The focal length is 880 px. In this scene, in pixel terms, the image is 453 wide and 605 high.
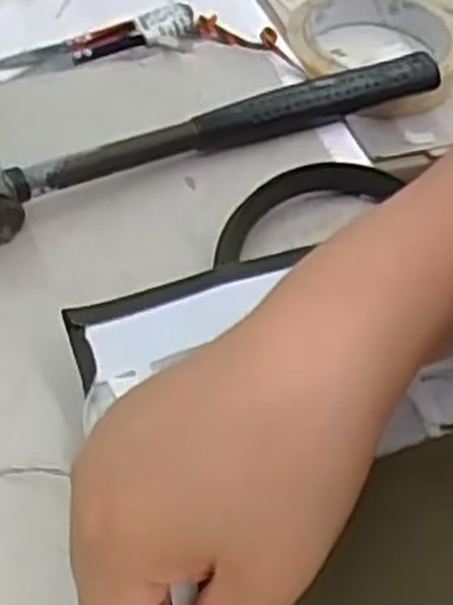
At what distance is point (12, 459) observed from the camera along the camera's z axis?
1.014 feet

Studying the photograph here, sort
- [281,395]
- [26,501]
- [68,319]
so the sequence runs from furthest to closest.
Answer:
[68,319], [26,501], [281,395]

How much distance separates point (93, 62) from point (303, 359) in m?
0.285

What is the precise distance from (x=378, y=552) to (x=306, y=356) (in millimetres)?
86

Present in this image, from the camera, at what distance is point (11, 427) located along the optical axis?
1.047 ft

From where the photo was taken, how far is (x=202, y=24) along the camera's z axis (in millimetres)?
473

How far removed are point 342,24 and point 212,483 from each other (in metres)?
0.374

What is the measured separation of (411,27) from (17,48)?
0.223 meters

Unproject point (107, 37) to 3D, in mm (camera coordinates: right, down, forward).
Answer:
(-60, -134, 462)

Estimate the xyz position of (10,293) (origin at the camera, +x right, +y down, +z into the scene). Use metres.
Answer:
(-0.087, -0.003, 0.360)

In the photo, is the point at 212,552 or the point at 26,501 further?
the point at 26,501

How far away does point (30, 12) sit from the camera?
0.498m

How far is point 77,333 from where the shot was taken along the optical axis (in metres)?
0.326

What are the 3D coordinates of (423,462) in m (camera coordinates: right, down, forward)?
(0.067, 0.054, 0.293)

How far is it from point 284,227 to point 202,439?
177 mm

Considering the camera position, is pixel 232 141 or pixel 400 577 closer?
pixel 400 577

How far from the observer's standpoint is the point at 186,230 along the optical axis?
385 mm

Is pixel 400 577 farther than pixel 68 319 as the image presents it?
No

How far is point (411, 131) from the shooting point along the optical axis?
46.0 centimetres

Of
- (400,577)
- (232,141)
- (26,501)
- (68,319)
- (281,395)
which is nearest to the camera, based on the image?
(281,395)

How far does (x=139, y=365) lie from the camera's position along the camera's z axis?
1.048 feet

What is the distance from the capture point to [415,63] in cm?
43.3

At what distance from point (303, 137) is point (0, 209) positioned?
0.145 m
